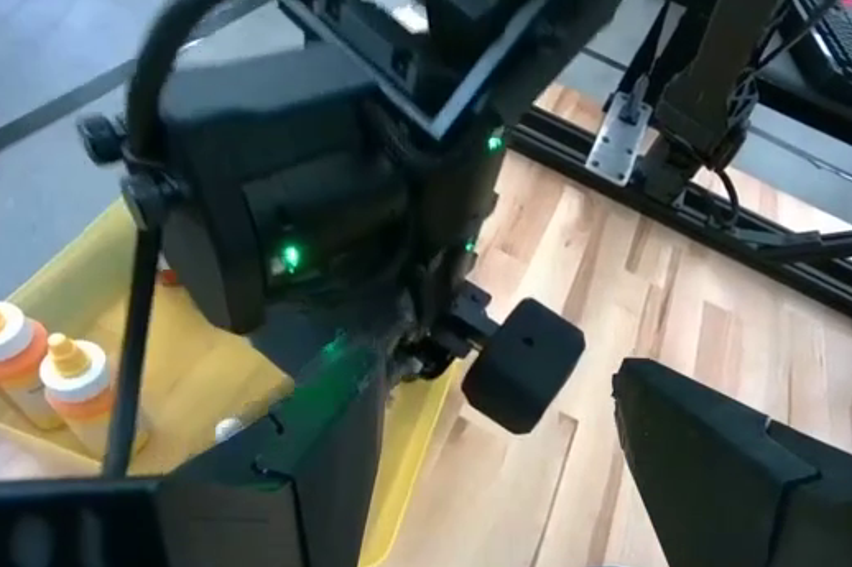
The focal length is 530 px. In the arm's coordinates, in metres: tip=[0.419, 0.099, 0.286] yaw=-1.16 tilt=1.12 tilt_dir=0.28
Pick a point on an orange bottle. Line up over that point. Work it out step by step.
Orange bottle: at (0, 339)
Where the gripper would land: below the image
Offset right in the image ≈ -0.197 m
Offset up in the image ≈ 0.093 m
Image right, in the arm's axes = (cos(yaw), sin(yaw)) = (cos(-1.16), sin(-1.16)) = (0.399, -0.917)
Image up, in the arm's axes = (-sin(yaw), cos(yaw)) = (0.917, 0.399)
Move = offset right * image right + offset up * image up = -0.197 * (0.399, -0.917) + 0.093 * (0.917, 0.399) = (0.007, 0.218) m
Target = tip + move = (0.419, 0.099) + (0.007, 0.218) = (0.426, 0.317) m
Length of the move = sqrt(0.007^2 + 0.218^2) = 0.218 m
Lined up before the move (within 0.02 m)? 0.218 >= 0.02, so no
